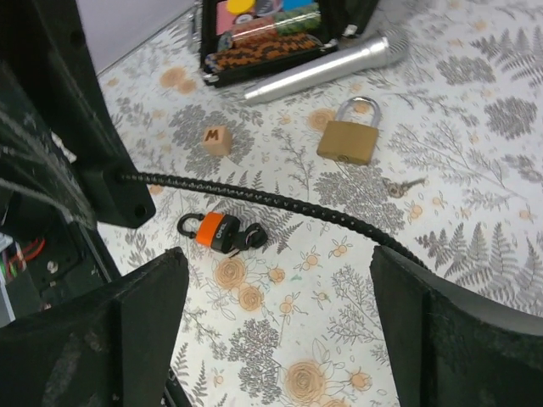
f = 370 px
**does point 266,276 sit closer to the lens than the case @ 274,35 does
Reply YES or NO.**
YES

**Between point 459,309 and point 484,236, which is further from where the shot was taken?**
point 484,236

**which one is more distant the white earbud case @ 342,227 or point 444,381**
Not in view

